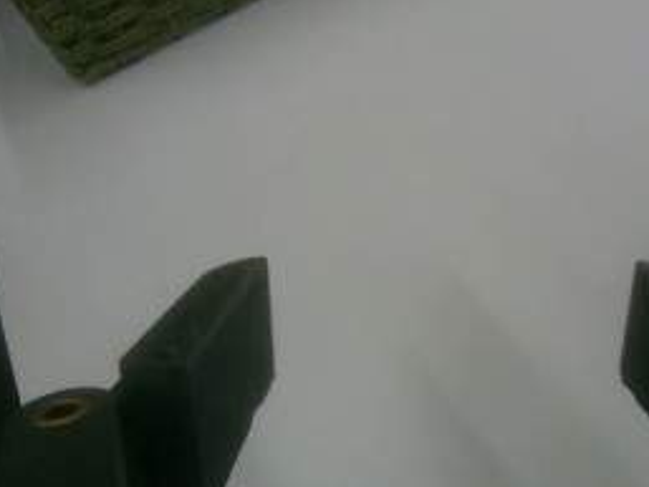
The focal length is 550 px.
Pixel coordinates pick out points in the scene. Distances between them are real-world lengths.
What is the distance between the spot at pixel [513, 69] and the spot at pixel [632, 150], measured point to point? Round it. around 3 in
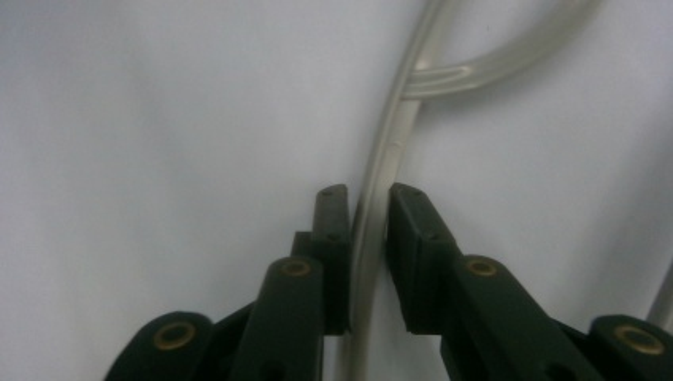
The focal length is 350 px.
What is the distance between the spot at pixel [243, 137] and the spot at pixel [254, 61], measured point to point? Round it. around 1 in
